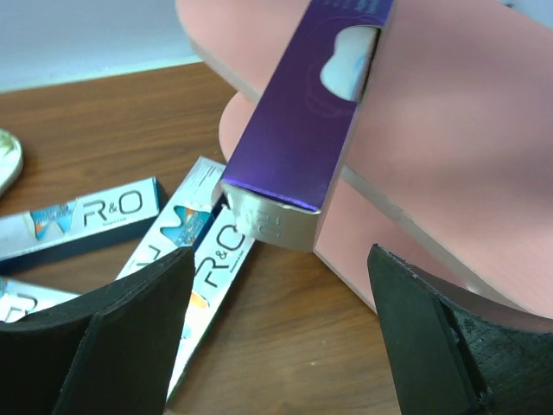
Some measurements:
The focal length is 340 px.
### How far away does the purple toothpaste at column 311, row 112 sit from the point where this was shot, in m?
That's 0.141 metres.

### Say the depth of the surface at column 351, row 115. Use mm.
141 millimetres.

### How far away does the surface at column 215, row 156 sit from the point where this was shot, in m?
It's 0.420 metres away.

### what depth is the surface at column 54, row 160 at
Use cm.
42.1 centimetres or so.

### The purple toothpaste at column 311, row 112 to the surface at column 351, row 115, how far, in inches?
Around 0.6 inches.

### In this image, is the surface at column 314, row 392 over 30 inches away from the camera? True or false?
False.

